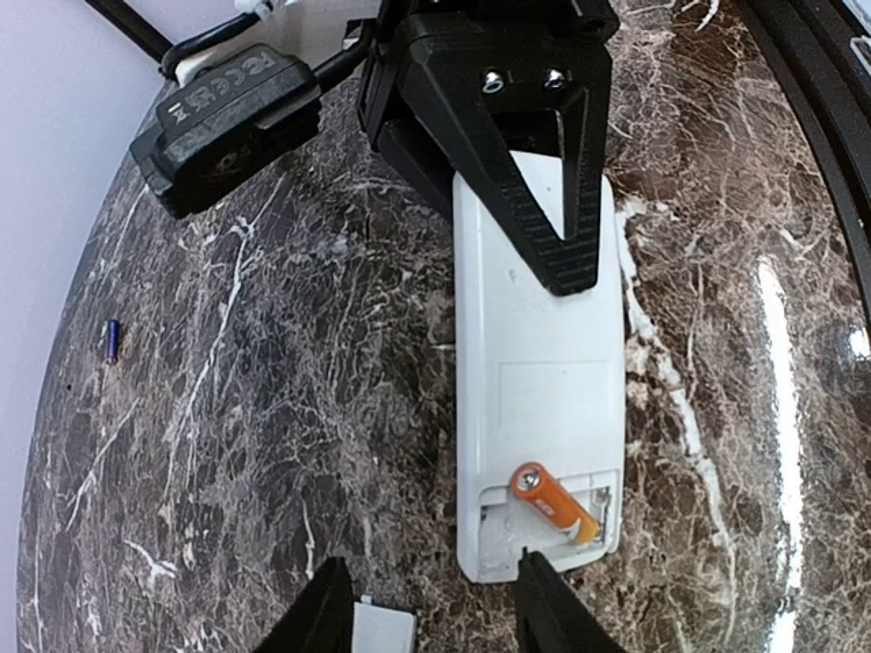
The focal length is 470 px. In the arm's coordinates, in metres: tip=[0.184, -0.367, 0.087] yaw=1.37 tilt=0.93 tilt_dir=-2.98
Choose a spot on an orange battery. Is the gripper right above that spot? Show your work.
Orange battery: pixel (534, 483)
Going straight down, the gripper lands at: (488, 562)
Offset right in the image ≈ 0.015 m
Offset up in the image ≈ 0.022 m
Image right, in the arm's axes = (cos(yaw), sin(yaw)) = (cos(1.37), sin(1.37)) = (0.199, 0.980)
Image up, in the arm's axes = (-sin(yaw), cos(yaw)) = (-0.980, 0.199)
Move = offset right * image right + offset up * image up = 0.015 * (0.199, 0.980) + 0.022 * (-0.980, 0.199) = (-0.019, 0.019) m
Target = tip + move = (0.184, -0.367) + (-0.019, 0.019) = (0.165, -0.348) m
Distance to move = sqrt((-0.019)^2 + 0.019^2) = 0.027 m
Lined up (within 0.02 m)? 0.027 >= 0.02, so no
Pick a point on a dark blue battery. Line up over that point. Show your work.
Dark blue battery: pixel (113, 327)
Going straight down, the gripper lands at: (488, 562)
Offset right in the image ≈ -0.340 m
Offset up in the image ≈ 0.159 m
Image right, in the arm's axes = (cos(yaw), sin(yaw)) = (cos(1.37), sin(1.37)) = (0.199, 0.980)
Image up, in the arm's axes = (-sin(yaw), cos(yaw)) = (-0.980, 0.199)
Move = offset right * image right + offset up * image up = -0.340 * (0.199, 0.980) + 0.159 * (-0.980, 0.199) = (-0.223, -0.302) m
Target = tip + move = (0.184, -0.367) + (-0.223, -0.302) = (-0.039, -0.669) m
Distance to move = sqrt((-0.223)^2 + (-0.302)^2) = 0.375 m
Lined up already (within 0.02 m)? 0.375 >= 0.02, so no
